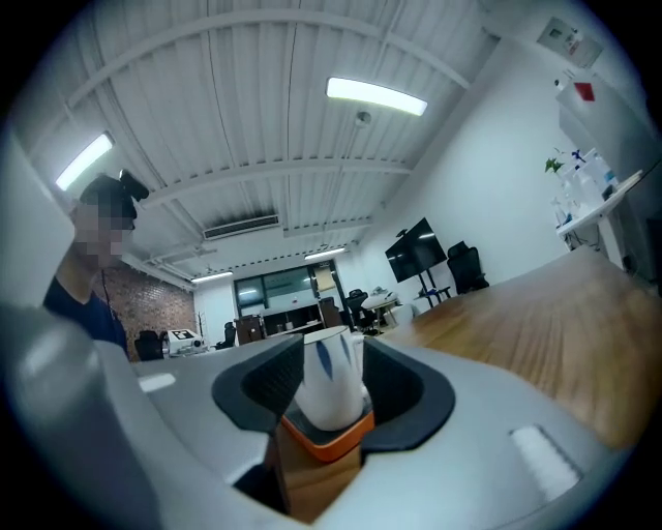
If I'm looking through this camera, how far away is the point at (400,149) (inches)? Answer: 87.9 inches.
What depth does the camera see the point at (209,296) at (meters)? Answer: 4.004 meters.
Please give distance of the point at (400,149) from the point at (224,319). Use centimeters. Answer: 596.0 centimeters.
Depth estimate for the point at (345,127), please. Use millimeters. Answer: 1716 millimeters.
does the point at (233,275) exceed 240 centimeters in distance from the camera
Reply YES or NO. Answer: YES.
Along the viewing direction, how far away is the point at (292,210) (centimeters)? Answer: 306.2 centimeters.
